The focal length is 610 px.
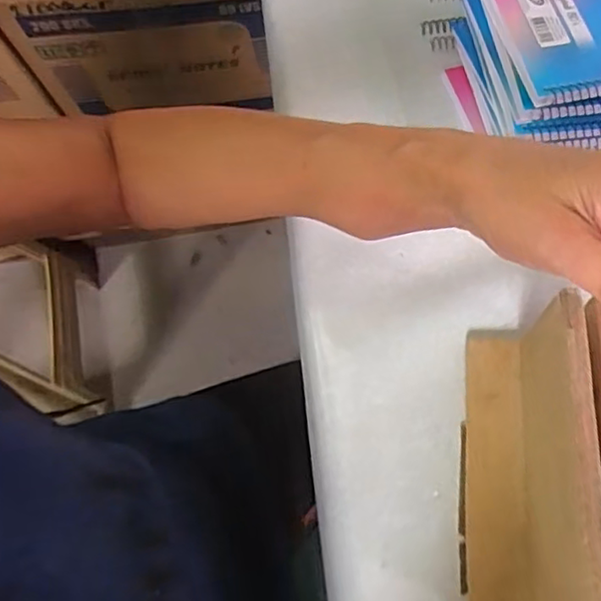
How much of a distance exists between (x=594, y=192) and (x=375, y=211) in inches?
4.21

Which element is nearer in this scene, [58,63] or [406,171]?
[406,171]

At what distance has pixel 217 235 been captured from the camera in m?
1.365

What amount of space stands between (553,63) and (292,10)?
0.860 ft

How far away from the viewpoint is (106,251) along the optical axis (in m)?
1.434

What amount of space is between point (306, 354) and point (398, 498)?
106mm

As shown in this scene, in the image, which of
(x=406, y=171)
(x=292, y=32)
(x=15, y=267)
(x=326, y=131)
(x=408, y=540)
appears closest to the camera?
(x=406, y=171)

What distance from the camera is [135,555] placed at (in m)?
0.338

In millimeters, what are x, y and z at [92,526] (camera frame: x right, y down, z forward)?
(-83, 90, 309)

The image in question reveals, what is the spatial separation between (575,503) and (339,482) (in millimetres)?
156

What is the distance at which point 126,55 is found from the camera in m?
0.808

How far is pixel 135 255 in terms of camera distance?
142.4 centimetres

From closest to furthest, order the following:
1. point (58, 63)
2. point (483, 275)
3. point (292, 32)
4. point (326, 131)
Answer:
point (326, 131), point (483, 275), point (292, 32), point (58, 63)

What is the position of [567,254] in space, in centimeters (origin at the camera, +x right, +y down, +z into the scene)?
(9.0, -1.5, 19.7)

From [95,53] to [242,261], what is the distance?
24.15 inches

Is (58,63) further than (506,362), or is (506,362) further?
(58,63)

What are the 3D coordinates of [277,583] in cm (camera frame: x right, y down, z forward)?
(-1.0, 20.3, 52.1)

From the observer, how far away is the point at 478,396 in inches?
15.16

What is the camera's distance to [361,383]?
0.405 meters

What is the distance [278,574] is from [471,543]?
200 millimetres

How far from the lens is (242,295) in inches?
52.86

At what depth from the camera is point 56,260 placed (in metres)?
1.262
